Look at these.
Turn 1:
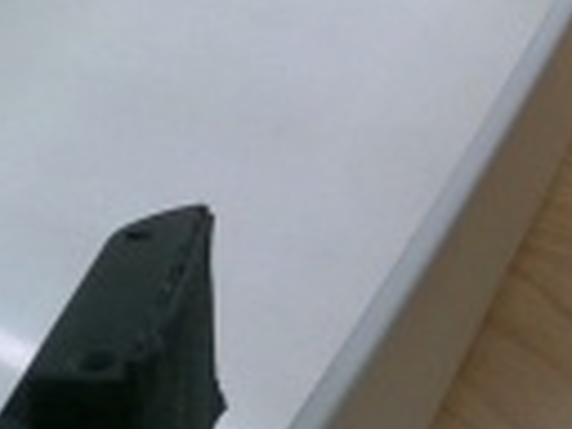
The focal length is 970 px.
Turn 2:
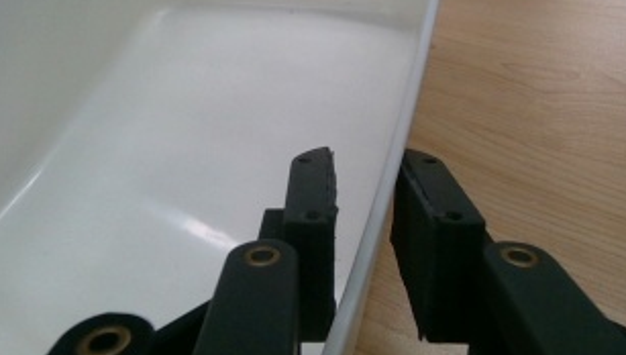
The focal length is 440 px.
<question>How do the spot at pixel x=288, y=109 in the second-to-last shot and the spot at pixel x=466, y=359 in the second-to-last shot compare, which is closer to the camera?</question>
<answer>Comparing the spot at pixel x=288, y=109 in the second-to-last shot and the spot at pixel x=466, y=359 in the second-to-last shot, the smaller distance from the camera belongs to the spot at pixel x=466, y=359 in the second-to-last shot.</answer>
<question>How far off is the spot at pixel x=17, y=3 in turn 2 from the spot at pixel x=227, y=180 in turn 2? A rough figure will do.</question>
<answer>As the crow flies, the spot at pixel x=227, y=180 in turn 2 to the spot at pixel x=17, y=3 in turn 2 is 132mm.</answer>
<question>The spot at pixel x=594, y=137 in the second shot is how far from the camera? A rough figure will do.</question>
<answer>Along the camera's viewing axis, the spot at pixel x=594, y=137 in the second shot is 193mm out.</answer>
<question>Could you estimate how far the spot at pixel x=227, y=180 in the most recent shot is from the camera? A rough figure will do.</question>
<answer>Relative to the camera, the spot at pixel x=227, y=180 in the most recent shot sits at a depth of 210mm.</answer>
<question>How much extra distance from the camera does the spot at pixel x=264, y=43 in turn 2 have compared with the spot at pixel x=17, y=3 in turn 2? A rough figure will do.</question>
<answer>From the camera, the spot at pixel x=264, y=43 in turn 2 is more distant than the spot at pixel x=17, y=3 in turn 2 by 50mm.</answer>
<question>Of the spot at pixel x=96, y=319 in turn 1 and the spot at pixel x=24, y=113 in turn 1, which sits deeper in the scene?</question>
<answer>Of the spot at pixel x=96, y=319 in turn 1 and the spot at pixel x=24, y=113 in turn 1, the more remote from the camera is the spot at pixel x=24, y=113 in turn 1.</answer>
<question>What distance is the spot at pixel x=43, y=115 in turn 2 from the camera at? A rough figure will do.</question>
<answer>The depth at the spot at pixel x=43, y=115 in turn 2 is 233mm.</answer>
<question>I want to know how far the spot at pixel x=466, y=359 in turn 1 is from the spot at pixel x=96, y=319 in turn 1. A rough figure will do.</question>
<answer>In the real scene, the spot at pixel x=466, y=359 in turn 1 and the spot at pixel x=96, y=319 in turn 1 are separated by 120mm, point to point.</answer>
